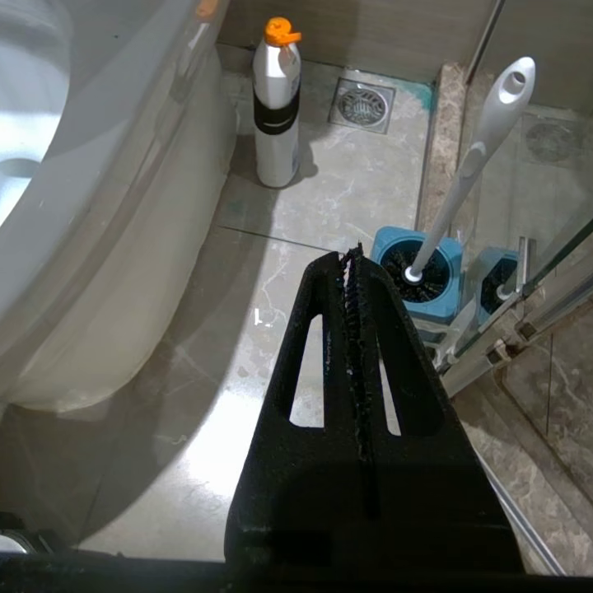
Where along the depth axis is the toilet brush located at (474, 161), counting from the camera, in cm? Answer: Estimated at 41 cm.
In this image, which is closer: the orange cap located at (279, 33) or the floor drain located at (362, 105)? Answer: The orange cap, by the look of it.
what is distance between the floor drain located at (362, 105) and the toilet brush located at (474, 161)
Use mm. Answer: 525 mm
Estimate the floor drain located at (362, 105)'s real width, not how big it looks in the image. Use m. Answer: About 0.10 m.
